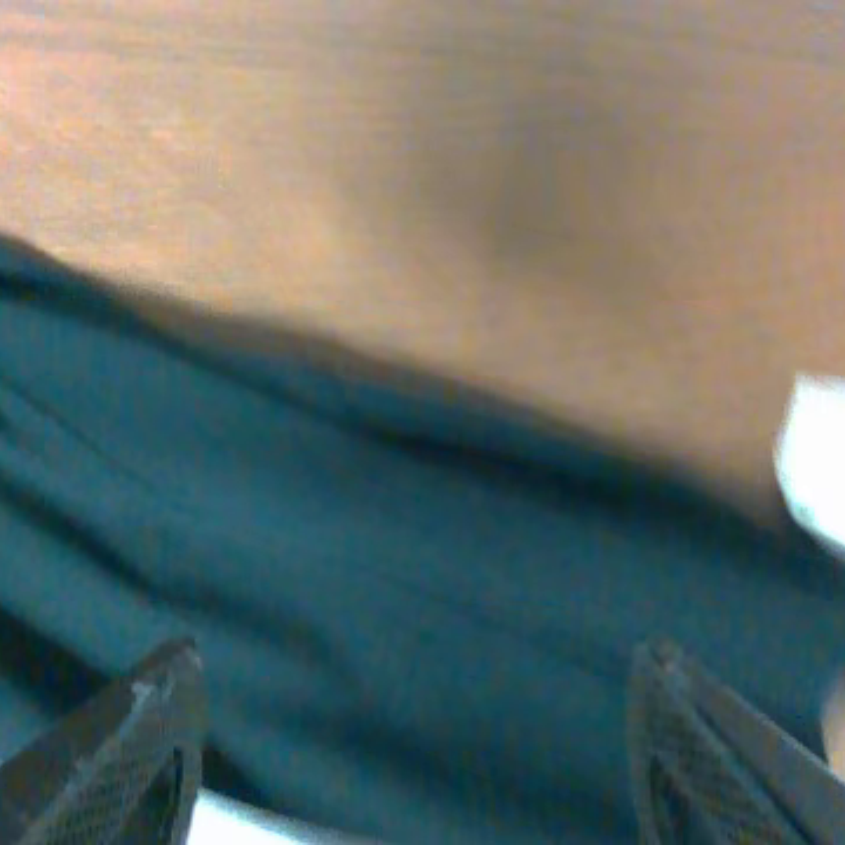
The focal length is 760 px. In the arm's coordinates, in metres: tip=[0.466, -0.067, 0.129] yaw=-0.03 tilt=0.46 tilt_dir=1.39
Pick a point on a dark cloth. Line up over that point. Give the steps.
Dark cloth: at (5, 484)
Going straight down, the gripper lands at: (383, 543)
Error right in the image ≈ -0.114 m
Error up in the image ≈ 0.018 m
Image right, in the arm's axes = (cos(yaw), sin(yaw)) = (cos(-0.03), sin(-0.03)) = (1.000, -0.030)
Image up, in the arm's axes = (-sin(yaw), cos(yaw)) = (0.030, 1.000)
Move = error right * image right + error up * image up = -0.114 * (1.000, -0.030) + 0.018 * (0.030, 1.000) = (-0.113, 0.021) m
Target = tip + move = (0.466, -0.067) + (-0.113, 0.021) = (0.353, -0.046) m
Distance to move = sqrt((-0.113)^2 + 0.021^2) = 0.115 m
Lined up before moving (within 0.02 m)? 0.115 >= 0.02, so no
